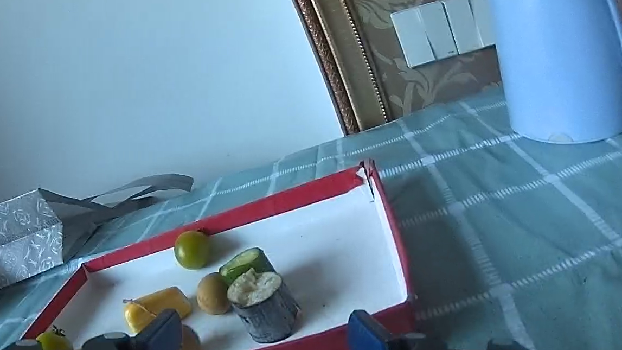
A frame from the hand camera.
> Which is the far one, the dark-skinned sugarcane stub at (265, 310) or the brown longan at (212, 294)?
brown longan
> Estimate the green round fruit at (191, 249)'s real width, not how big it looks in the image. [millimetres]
34
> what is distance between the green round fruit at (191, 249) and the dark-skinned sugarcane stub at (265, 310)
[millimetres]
139
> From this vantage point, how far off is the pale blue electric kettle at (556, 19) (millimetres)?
251
